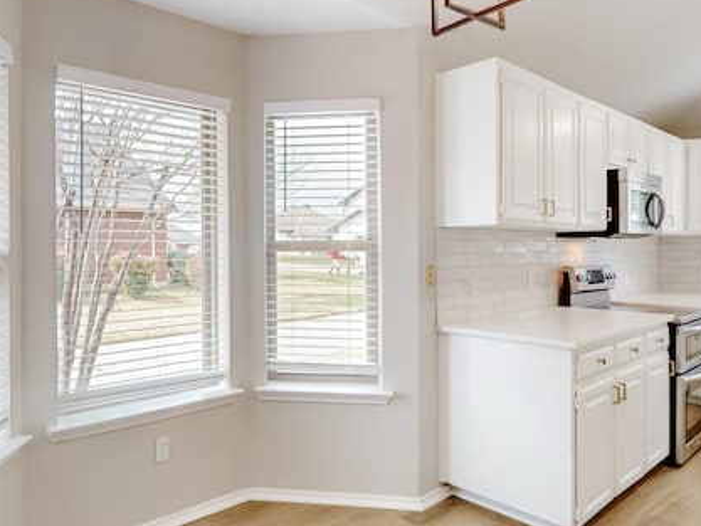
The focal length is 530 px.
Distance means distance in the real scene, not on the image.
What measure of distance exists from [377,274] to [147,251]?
111 cm

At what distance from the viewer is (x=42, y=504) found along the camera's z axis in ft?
7.48

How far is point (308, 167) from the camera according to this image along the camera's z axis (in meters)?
2.78

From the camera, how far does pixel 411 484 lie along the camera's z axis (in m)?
2.69

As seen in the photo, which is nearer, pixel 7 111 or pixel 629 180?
pixel 7 111

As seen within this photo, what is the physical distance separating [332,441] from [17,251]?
165 cm

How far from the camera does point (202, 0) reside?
7.90ft

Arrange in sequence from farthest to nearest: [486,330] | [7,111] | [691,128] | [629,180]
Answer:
[691,128]
[629,180]
[486,330]
[7,111]

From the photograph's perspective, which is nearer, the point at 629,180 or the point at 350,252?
the point at 350,252

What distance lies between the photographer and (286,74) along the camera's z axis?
2.75 m

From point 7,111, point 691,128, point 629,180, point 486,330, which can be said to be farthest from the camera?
point 691,128

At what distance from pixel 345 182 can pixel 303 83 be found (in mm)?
552

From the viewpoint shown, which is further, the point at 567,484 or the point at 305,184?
the point at 305,184

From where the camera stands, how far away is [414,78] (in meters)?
2.63

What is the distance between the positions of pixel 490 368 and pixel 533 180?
1.00 metres

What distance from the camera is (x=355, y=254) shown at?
2776 mm

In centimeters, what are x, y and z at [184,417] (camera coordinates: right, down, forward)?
(-79, 74, 263)

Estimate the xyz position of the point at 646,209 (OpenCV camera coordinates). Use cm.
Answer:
(208, -38, 351)

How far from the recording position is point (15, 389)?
219 centimetres

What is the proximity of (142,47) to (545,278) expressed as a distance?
8.89ft

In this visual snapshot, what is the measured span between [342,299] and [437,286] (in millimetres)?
514

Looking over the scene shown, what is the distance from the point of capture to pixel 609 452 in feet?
8.19

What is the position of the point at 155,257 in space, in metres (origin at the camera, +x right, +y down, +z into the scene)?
(-0.91, -0.03, 2.57)
